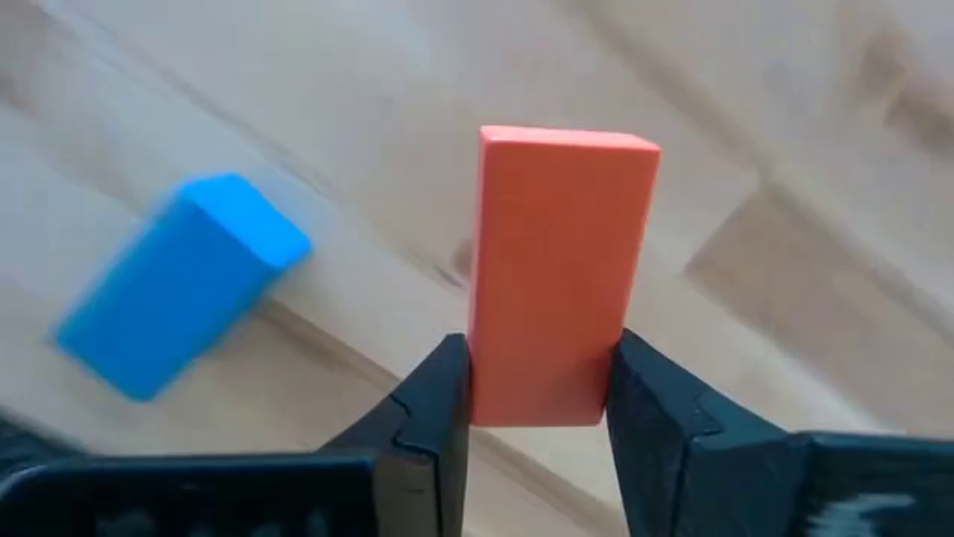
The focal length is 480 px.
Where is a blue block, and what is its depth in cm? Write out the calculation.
Location: (190, 276)
Endpoints: (101, 375), (264, 199)
Apparent span = sqrt((264 - 101)^2 + (375 - 199)^2) = 240 px
Actual span: about 6.6 cm
Distance = focal length * actual span / apparent span = 480 * 6.6 / 240 = 13.2 cm
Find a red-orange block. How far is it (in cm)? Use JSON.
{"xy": [568, 179], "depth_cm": 8.0}
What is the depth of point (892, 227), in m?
0.159
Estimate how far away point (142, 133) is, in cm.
14.5
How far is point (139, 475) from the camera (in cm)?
3.5
